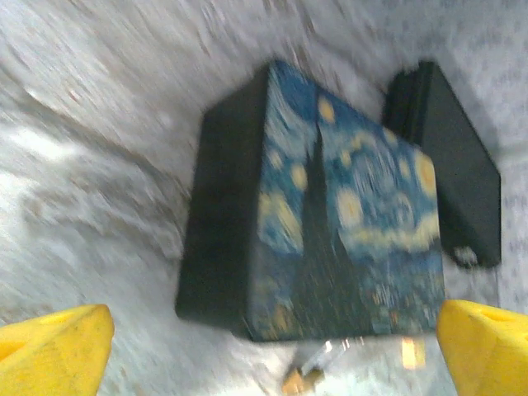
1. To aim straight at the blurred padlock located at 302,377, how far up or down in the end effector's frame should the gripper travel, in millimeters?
Should be 172 mm down.
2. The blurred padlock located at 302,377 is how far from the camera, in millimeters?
The blurred padlock located at 302,377 sits about 261 mm away.
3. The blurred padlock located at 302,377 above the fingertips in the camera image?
No.
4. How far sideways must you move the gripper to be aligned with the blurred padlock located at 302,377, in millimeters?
Just about 25 mm right.
